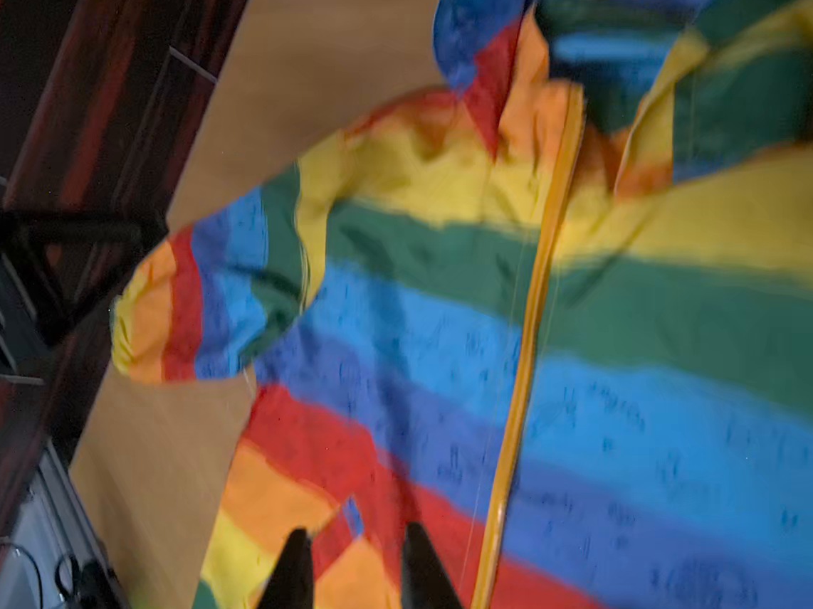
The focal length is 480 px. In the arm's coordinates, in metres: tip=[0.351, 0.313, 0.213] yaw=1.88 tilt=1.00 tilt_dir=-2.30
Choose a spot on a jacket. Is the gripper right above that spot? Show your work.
Jacket: at (690, 372)
Spot straight below the gripper: (585, 502)
Error right in the picture ≈ 0.055 m
Error up in the picture ≈ 0.053 m
Picture right, in the arm's axes = (cos(yaw), sin(yaw)) = (cos(1.88), sin(1.88)) = (-0.304, 0.953)
Picture up, in the arm's axes = (-sin(yaw), cos(yaw)) = (-0.953, -0.304)
Move = error right * picture right + error up * picture up = 0.055 * (-0.304, 0.953) + 0.053 * (-0.953, -0.304) = (-0.067, 0.036) m
New position = tip + move = (0.351, 0.313) + (-0.067, 0.036) = (0.284, 0.349) m
Length of the move = sqrt((-0.067)^2 + 0.036^2) = 0.076 m
Lined up (within 0.02 m)? 0.076 >= 0.02, so no
